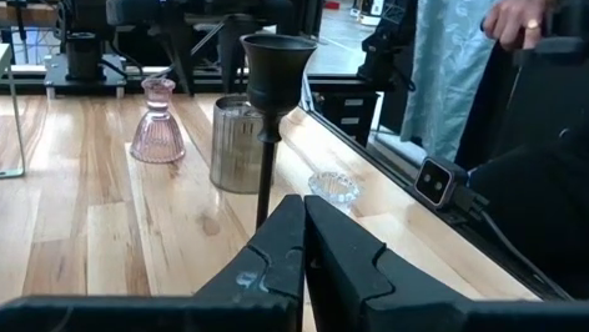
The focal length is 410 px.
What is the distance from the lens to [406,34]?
2.794ft

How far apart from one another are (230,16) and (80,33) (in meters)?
0.360

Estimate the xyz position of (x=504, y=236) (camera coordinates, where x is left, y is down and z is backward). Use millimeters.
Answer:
(-236, 79, -471)

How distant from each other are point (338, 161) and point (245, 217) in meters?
0.202

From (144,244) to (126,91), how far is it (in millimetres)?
425

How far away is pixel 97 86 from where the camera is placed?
0.659 m

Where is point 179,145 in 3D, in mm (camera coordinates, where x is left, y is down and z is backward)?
(150, -27, -515)

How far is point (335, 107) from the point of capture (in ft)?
2.860

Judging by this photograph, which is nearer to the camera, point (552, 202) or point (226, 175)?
point (226, 175)

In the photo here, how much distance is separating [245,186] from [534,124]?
117.4 centimetres

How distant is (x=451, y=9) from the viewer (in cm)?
158.1

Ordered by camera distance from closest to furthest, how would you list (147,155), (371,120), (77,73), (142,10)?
(142,10)
(147,155)
(77,73)
(371,120)

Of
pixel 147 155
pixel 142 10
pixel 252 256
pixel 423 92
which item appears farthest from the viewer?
pixel 423 92

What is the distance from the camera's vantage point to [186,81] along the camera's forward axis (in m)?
0.417

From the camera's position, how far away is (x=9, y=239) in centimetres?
33.6

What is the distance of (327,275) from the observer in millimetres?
82

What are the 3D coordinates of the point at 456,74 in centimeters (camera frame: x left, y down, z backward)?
(-62.3, -35.6, -159.2)

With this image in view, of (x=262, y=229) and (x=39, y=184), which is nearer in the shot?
(x=262, y=229)

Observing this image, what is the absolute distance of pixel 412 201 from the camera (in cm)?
50.2

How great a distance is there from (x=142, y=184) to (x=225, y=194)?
3.68 inches

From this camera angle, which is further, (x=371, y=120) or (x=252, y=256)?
(x=371, y=120)

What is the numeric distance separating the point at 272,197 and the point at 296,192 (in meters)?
0.037

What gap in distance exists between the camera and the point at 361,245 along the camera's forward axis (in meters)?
0.077
